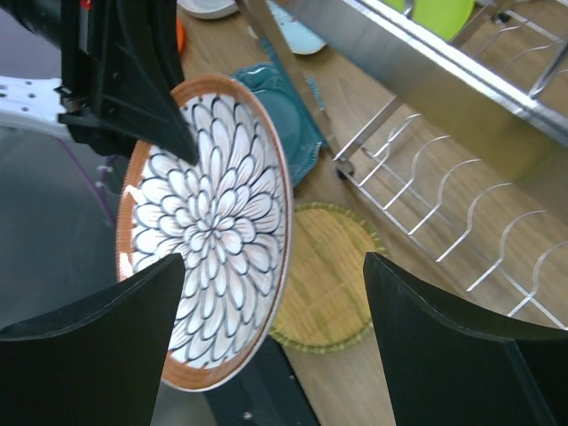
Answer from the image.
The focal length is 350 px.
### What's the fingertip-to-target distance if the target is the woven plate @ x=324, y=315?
28.6 cm away.

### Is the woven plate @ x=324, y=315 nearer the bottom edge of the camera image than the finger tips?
Yes.

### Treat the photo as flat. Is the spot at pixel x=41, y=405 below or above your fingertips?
In the photo, the spot at pixel x=41, y=405 is below the fingertips.

